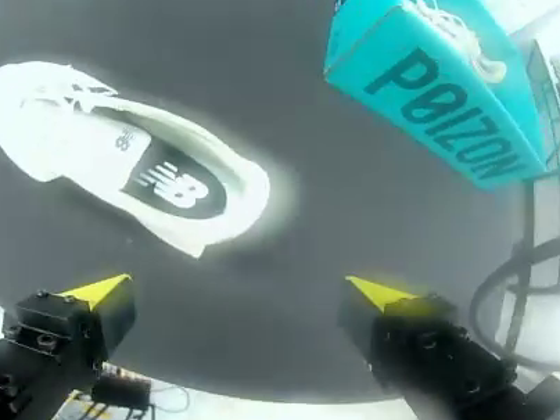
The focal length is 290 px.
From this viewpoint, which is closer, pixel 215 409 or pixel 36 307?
pixel 36 307

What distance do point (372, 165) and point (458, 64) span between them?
0.17 metres

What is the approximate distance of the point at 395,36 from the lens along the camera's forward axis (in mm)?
246

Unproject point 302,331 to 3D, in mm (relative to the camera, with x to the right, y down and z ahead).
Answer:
(28, 137, 308)

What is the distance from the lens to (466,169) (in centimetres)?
43.6

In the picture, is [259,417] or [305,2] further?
[259,417]

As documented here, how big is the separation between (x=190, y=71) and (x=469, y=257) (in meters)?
0.54

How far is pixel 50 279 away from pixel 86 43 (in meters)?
0.26

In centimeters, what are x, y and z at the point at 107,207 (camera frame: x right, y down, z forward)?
(-15.9, 0.1, 23.9)

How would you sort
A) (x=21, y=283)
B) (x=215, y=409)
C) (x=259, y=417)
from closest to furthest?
(x=21, y=283), (x=215, y=409), (x=259, y=417)

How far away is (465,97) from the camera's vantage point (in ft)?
0.95

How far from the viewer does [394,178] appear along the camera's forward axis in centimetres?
38.3

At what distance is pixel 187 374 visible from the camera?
255mm

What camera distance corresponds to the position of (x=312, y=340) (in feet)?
1.02

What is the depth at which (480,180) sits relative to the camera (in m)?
0.45

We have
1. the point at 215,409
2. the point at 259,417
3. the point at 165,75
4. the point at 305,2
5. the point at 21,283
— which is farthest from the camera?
the point at 259,417

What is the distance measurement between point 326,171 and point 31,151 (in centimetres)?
32.1

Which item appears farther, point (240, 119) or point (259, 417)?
point (259, 417)

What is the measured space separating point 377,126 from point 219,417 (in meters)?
1.17

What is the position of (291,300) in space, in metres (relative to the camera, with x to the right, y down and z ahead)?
(0.014, 0.097, 0.306)

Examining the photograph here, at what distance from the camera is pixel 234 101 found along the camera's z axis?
0.982 feet

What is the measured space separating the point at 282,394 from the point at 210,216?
0.22 m

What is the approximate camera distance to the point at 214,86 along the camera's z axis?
0.955ft
